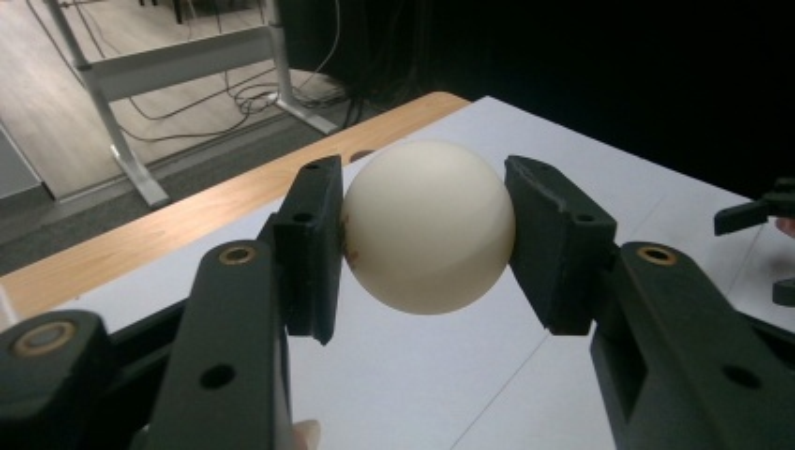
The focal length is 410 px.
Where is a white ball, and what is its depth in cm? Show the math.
Pixel: (428, 224)
Endpoints: (345, 234), (511, 219)
Span in the image = sqrt((511 - 345)^2 + (234 - 219)^2) = 167 px
Real span ≈ 4.3 cm
Distance = focal length * real span / span in the image = 410 * 4.3 / 167 = 10.6 cm
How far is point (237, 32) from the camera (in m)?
1.75
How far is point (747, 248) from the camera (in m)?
0.42
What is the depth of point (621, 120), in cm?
115.0
